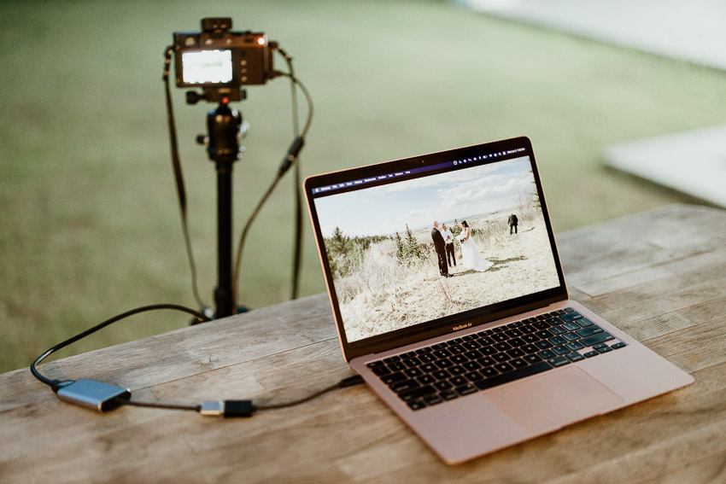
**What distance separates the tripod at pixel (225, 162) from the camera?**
141.9 cm

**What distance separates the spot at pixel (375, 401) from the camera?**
99.7 cm

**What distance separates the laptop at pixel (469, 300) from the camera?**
109.8 cm

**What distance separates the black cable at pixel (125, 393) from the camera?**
99.8 cm

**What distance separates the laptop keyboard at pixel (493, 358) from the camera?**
103.5 cm

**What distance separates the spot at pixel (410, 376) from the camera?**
101.1 cm

